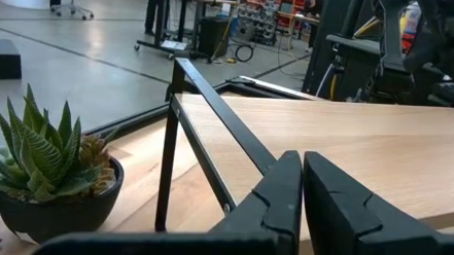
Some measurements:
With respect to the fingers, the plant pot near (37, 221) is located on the left.
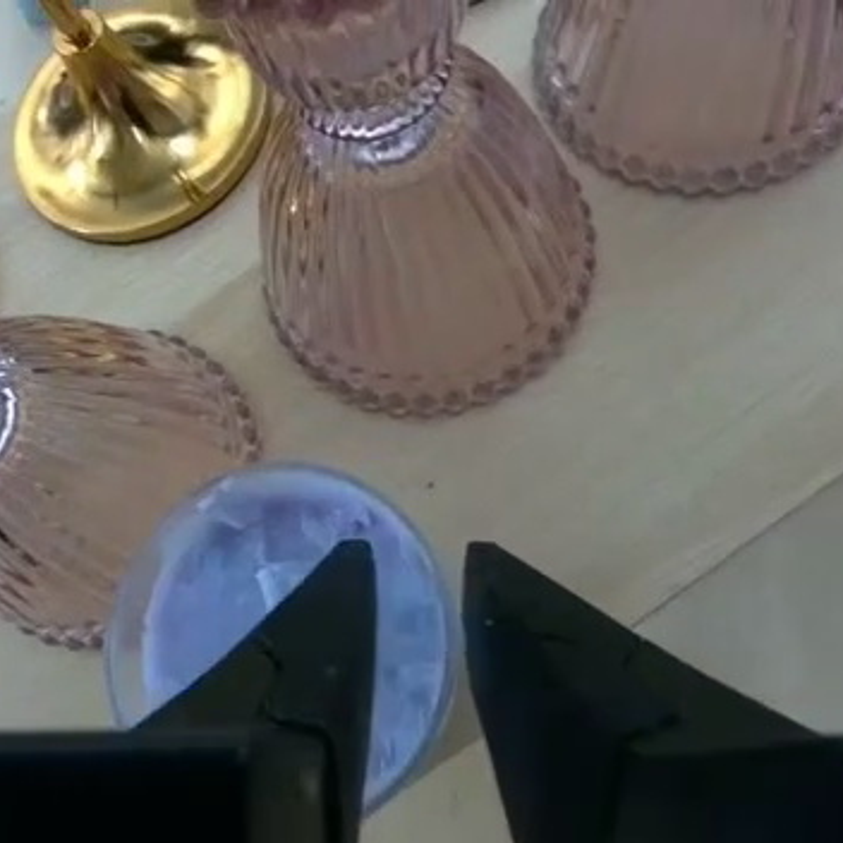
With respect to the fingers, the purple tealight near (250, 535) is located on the left.
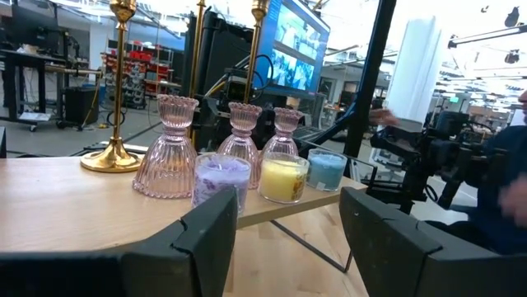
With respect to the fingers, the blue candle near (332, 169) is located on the right.
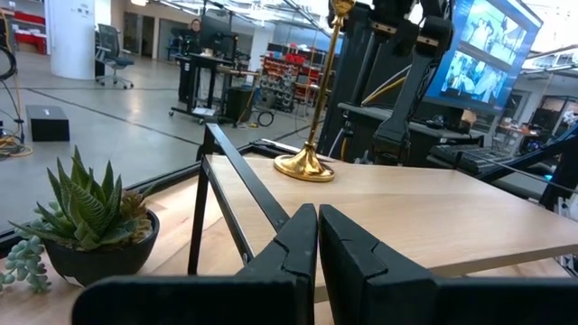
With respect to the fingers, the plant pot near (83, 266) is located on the left.
